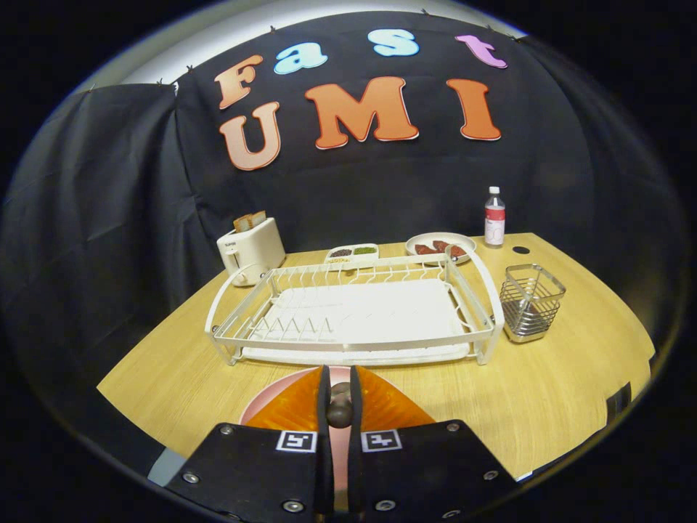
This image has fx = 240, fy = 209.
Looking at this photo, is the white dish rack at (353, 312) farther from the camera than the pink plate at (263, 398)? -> yep
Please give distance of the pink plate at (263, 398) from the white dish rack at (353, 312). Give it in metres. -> about 0.24 m
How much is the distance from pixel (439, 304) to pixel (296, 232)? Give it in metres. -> about 0.66 m
